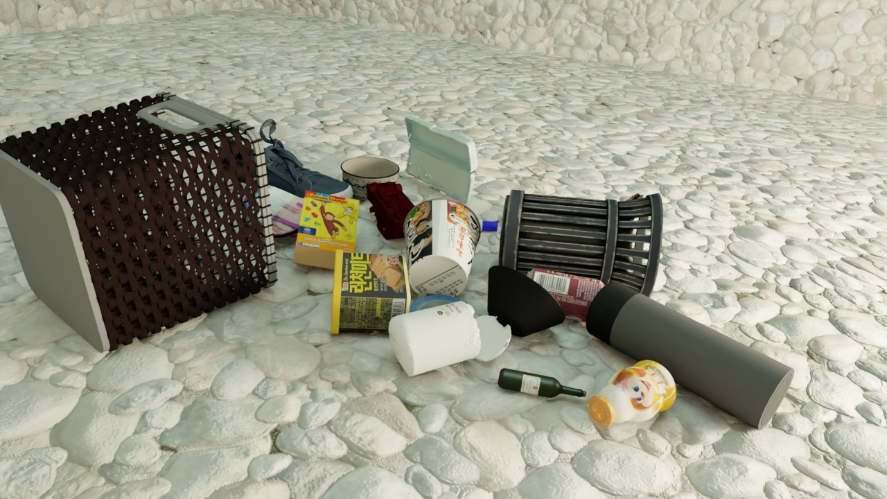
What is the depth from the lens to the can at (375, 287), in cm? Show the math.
Edges: (370, 253), (370, 331)
Physical span across the view ≈ 10.9 cm
Span in pixels = 331 - 253 = 78 px
Focal length ≈ 640 px
Depth = focal length · physical span / span in pixels = 640 · 10.9 / 78 = 89.4 cm
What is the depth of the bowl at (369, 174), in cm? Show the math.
Edges: (340, 169), (399, 169)
Physical span across the view ≈ 11.6 cm
Span in pixels = 399 - 340 = 59 px
Depth = focal length · physical span / span in pixels = 640 · 11.6 / 59 = 125.8 cm
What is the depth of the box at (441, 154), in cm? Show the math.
Edges: (406, 116), (466, 203)
Physical span across the view ≈ 21.5 cm
Span in pixels = √((466 - 406)² + (203 - 116)²) = 106 px
Depth = focal length · physical span / span in pixels = 640 · 21.5 / 106 = 129.8 cm
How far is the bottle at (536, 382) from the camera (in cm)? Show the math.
Edges: (498, 377), (586, 394)
Physical span across the view ≈ 10.9 cm
Span in pixels = √((586 - 498)² + (394 - 377)²) = 90 px
Depth = focal length · physical span / span in pixels = 640 · 10.9 / 90 = 77.5 cm
